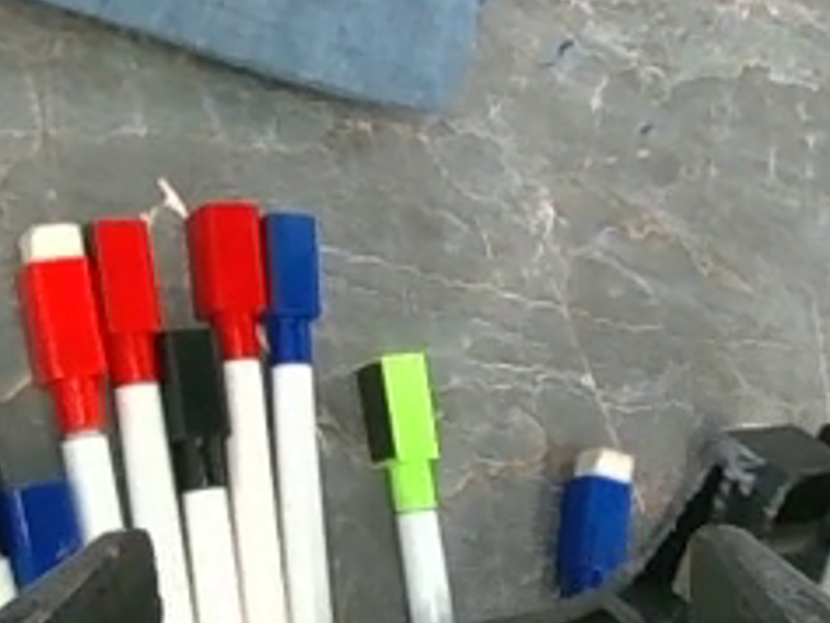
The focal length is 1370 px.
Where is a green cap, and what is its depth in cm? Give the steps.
Location: (393, 386)
Edges: (390, 354), (413, 514)
Size in the image = √((413 − 390)² + (514 − 354)²) = 162 px
Physical size ≈ 3.6 cm
Distance from the camera = focal length × physical size ÷ size in the image = 1370 × 3.6 ÷ 162 = 30.4 cm
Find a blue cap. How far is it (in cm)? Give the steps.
Location: (292, 232)
Edges: (292, 215), (292, 362)
Size in the image = 362 − 215 = 147 px
Physical size ≈ 3.2 cm
Distance from the camera = focal length × physical size ÷ size in the image = 1370 × 3.2 ÷ 147 = 29.8 cm
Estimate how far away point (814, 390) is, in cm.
38.7
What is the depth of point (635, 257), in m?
0.36
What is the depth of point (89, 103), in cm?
29.2
